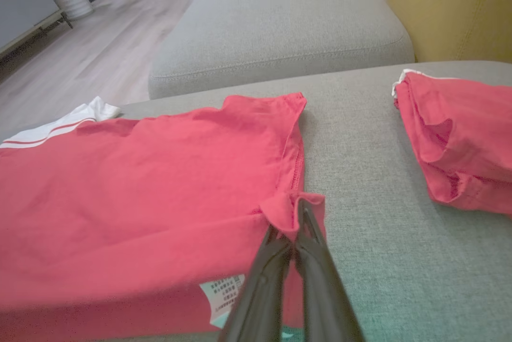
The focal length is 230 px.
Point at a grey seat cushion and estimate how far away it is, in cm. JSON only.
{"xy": [238, 42], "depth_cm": 44.3}
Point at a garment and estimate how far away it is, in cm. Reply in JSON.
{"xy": [501, 138], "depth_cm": 14.3}
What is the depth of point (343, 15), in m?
0.45
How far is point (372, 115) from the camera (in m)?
0.23
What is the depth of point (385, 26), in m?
0.43
